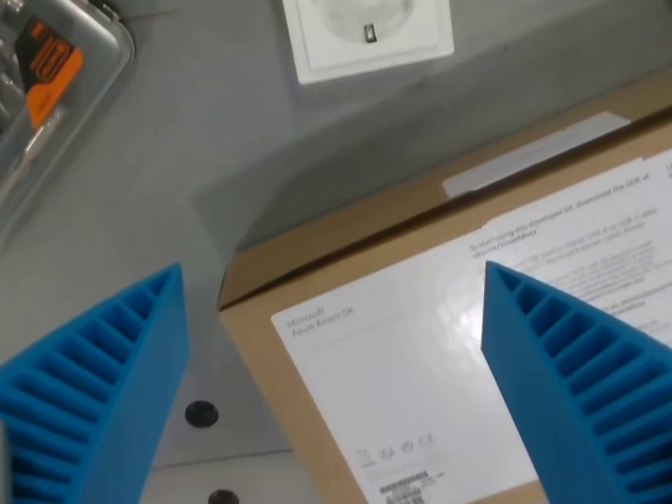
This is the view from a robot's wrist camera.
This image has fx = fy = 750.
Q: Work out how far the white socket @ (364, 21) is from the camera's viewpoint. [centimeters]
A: 30.0
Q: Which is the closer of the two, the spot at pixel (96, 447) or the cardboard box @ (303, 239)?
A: spot at pixel (96, 447)
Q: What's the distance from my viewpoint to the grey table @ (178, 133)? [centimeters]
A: 35.1
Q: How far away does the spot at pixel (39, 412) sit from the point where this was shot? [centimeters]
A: 10.1
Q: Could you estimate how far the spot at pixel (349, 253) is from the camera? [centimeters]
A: 31.2
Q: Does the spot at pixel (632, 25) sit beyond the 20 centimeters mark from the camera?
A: Yes
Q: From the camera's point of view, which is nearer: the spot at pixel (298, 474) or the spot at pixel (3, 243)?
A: spot at pixel (3, 243)
